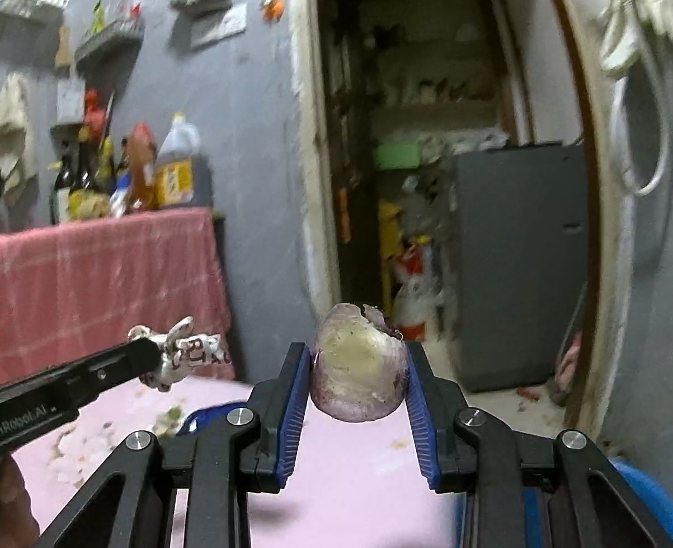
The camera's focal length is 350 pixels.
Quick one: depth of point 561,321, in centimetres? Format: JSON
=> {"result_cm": 101}
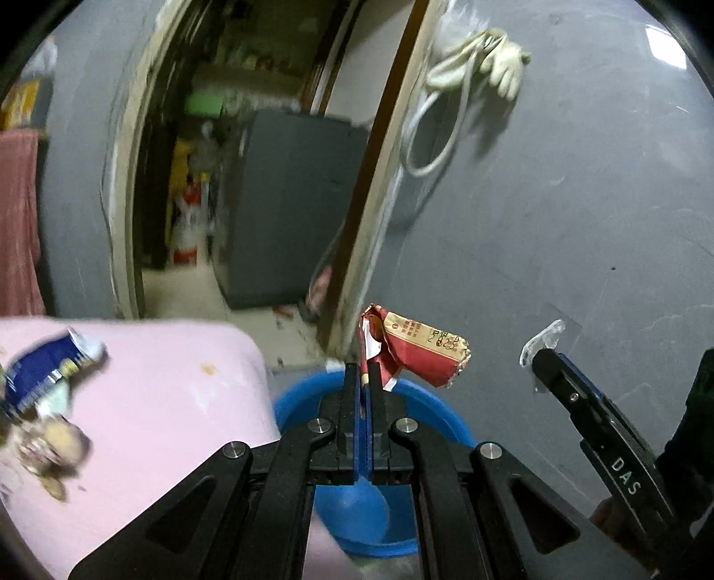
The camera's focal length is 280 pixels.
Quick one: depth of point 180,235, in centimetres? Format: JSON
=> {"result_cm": 125}
